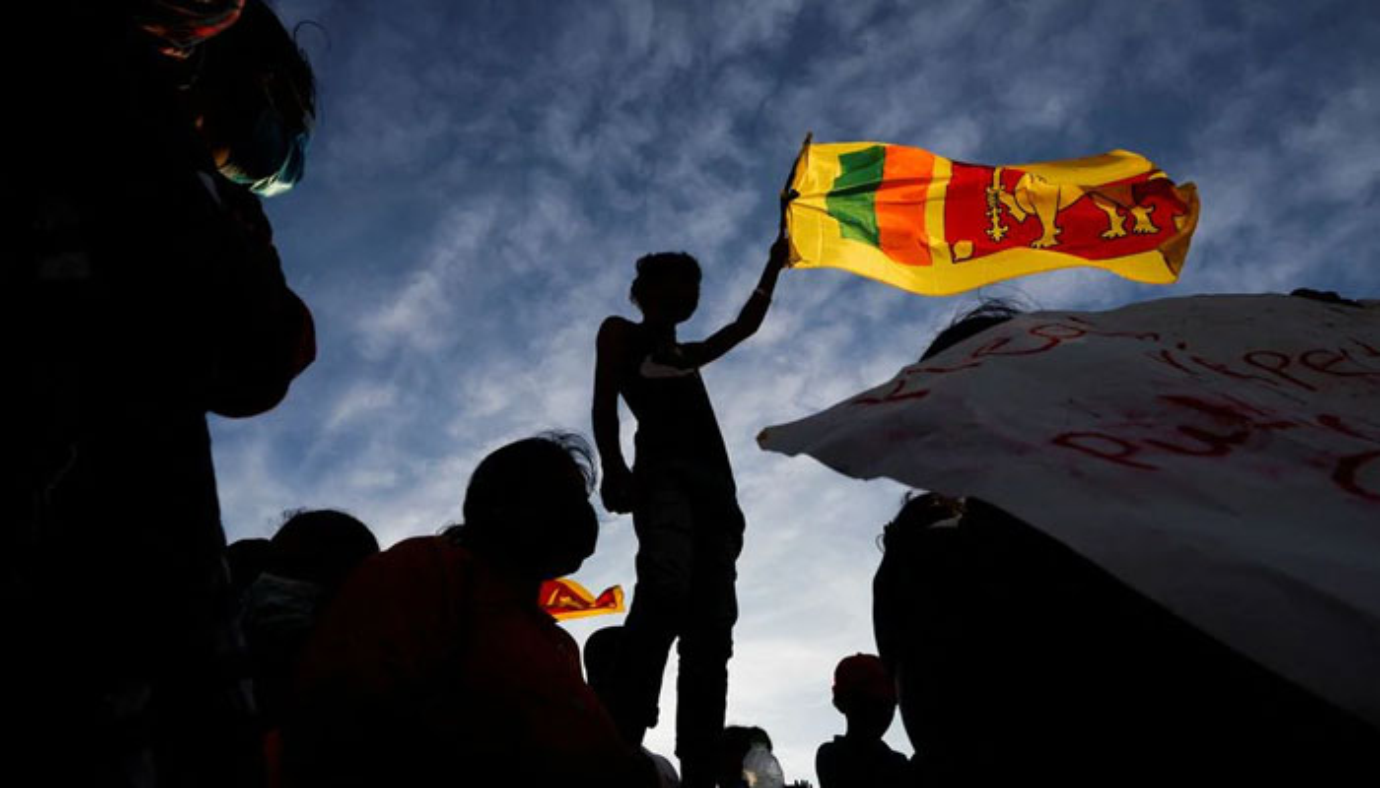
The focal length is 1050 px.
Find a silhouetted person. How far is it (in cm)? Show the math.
Location: (673, 499)
Endpoints: (669, 255), (689, 783)
Apparent size = √((689 - 669)² + (783 - 255)²) = 528 px
True size ≈ 165.2 cm
Distance from the camera = focal length × true size / apparent size = 1050 × 165.2 / 528 = 328.5 cm
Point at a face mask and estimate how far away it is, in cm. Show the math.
Location: (269, 156)
Endpoints: (235, 182), (304, 131)
Apparent size = √((304 - 235)² + (182 - 131)²) = 86 px
True size ≈ 14.3 cm
Distance from the camera = focal length × true size / apparent size = 1050 × 14.3 / 86 = 174.6 cm
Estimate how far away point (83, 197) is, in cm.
133.4
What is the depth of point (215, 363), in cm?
144.3
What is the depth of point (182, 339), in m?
1.400
